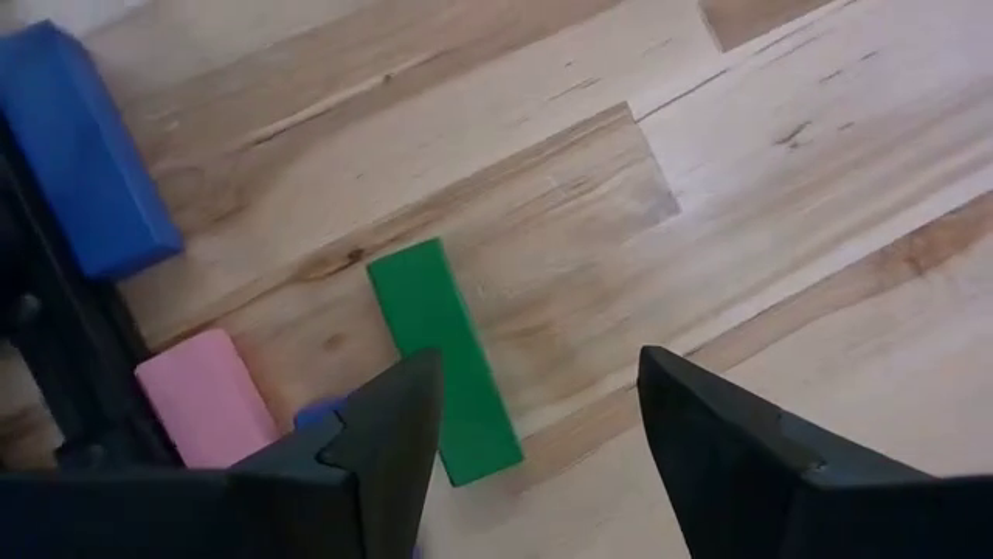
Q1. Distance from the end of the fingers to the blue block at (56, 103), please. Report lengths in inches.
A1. Around 6.7 in to the blue block at (56, 103).

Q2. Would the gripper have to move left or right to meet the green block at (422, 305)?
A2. Left, I think.

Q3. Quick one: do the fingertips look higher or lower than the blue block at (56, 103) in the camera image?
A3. In the camera image, the fingertips appear lower than the blue block at (56, 103).

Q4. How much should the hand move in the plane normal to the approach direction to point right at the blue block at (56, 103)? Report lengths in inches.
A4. Aligning the claw with the blue block at (56, 103) in the gripper's frame takes 5.8 in to the left and 2.2 in up.

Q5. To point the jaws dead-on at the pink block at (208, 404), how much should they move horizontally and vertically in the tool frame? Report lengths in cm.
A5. The sideways and vertical offset from the gripper's axis to the pink block at (208, 404) is 10.4 cm to the left and 3.6 cm down.

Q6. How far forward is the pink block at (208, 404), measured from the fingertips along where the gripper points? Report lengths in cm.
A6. I'd say 4.1 cm.

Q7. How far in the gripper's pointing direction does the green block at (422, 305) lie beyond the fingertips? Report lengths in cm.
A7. That'd be 5.7 cm.

